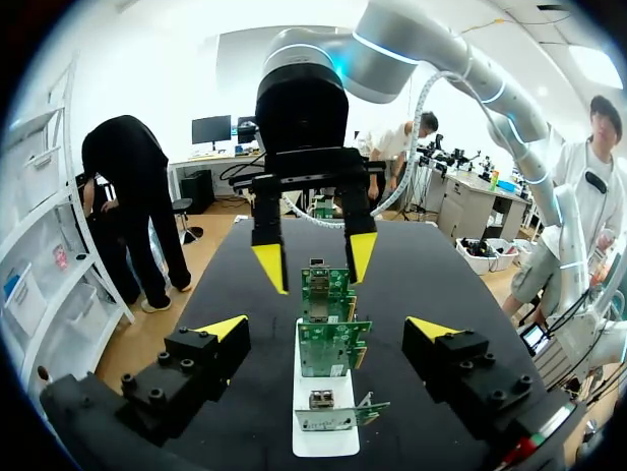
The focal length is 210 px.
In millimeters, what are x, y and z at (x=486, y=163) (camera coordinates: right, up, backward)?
(2310, 1009, -2068)

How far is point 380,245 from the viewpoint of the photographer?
563 mm

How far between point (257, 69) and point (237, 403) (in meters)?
3.219

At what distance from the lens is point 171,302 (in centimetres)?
124.3

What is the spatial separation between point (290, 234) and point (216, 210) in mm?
2436

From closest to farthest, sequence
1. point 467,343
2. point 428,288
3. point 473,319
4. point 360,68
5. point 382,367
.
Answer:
point 467,343
point 360,68
point 382,367
point 473,319
point 428,288

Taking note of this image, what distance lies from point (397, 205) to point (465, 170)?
1.132 meters

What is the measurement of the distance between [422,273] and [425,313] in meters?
0.132

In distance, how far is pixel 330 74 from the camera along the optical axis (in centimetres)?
11.7

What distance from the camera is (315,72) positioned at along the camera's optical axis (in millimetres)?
110

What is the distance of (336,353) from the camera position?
0.645 ft

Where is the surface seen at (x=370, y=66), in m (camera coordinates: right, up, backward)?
(0.067, 0.211, -0.198)

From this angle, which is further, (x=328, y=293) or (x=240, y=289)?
(x=240, y=289)

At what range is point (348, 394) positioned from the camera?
0.224 metres

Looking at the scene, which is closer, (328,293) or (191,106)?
(328,293)

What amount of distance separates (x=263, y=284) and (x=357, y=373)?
25.4 cm

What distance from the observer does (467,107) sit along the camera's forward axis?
6.747 feet

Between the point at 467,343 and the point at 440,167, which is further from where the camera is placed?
the point at 440,167

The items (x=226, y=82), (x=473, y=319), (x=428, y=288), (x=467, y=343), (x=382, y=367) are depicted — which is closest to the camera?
(x=467, y=343)

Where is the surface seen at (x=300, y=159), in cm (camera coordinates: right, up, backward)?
(-1.2, 6.4, -17.3)

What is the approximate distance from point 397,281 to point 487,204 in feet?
5.994

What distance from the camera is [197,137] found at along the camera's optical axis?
2425mm

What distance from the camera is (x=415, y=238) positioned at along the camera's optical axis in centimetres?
60.2
